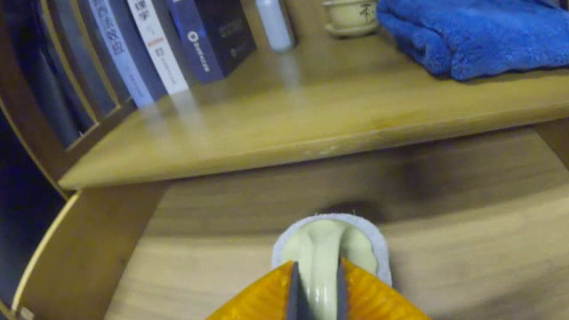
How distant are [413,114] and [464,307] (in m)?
0.165

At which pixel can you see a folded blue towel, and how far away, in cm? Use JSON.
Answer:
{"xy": [487, 30], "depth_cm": 15.8}

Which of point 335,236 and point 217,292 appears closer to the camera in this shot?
point 335,236

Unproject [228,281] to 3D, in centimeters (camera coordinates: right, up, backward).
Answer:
(-5.4, -12.6, -24.1)

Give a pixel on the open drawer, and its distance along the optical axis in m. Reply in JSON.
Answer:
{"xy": [508, 242], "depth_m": 0.181}

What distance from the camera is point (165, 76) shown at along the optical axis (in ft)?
1.199

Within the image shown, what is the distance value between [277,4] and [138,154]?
29.3cm

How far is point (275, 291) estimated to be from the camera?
0.118 meters

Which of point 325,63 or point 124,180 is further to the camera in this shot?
point 325,63

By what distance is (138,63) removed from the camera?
344mm

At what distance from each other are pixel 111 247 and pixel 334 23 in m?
0.428

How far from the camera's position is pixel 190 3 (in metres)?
0.295

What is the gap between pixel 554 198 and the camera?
18.9cm

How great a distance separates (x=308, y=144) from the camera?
180mm

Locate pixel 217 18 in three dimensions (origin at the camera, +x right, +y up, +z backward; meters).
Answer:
(-0.098, 0.221, -0.349)

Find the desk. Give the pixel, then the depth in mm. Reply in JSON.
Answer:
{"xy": [313, 116], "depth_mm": 203}

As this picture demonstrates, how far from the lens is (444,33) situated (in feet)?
0.555

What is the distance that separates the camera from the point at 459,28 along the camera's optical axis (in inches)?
6.43

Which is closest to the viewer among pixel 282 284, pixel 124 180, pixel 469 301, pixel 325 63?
pixel 282 284

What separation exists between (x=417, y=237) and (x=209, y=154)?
18.4cm

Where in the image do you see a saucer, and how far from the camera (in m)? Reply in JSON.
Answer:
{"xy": [352, 33], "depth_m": 0.351}
